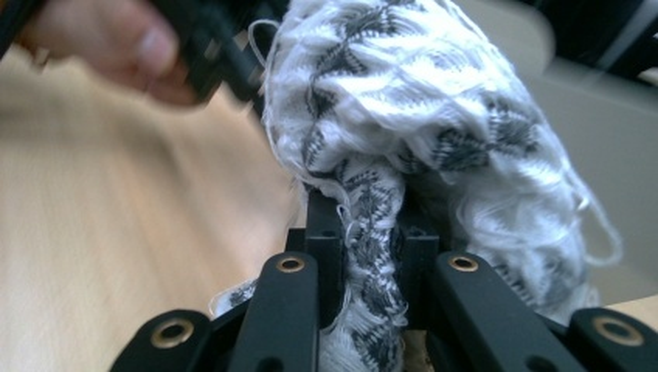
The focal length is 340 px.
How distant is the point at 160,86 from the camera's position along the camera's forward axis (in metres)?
0.211

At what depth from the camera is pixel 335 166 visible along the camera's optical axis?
8.9 centimetres

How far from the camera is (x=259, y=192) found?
10.71 inches

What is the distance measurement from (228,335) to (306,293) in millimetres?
17

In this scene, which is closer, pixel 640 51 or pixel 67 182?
pixel 67 182

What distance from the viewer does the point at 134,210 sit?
224mm

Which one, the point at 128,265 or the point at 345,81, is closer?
the point at 345,81

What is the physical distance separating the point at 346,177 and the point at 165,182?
0.207m

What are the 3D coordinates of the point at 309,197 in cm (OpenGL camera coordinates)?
(-0.5, -0.3, -9.4)

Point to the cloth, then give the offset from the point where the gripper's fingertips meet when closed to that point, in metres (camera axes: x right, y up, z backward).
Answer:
(404, 109), offset (0.008, 0.024, 0.036)

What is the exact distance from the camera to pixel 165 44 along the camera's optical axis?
0.186m

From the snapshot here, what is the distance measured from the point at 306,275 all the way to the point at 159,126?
0.282 meters

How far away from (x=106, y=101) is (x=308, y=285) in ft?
1.060

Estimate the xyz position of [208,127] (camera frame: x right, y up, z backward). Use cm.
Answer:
(-11.3, 5.5, -31.8)

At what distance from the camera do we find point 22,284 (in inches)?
6.69

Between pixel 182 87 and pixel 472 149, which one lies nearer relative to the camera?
pixel 472 149

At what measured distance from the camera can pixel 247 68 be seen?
178 millimetres

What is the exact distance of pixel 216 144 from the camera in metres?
0.302
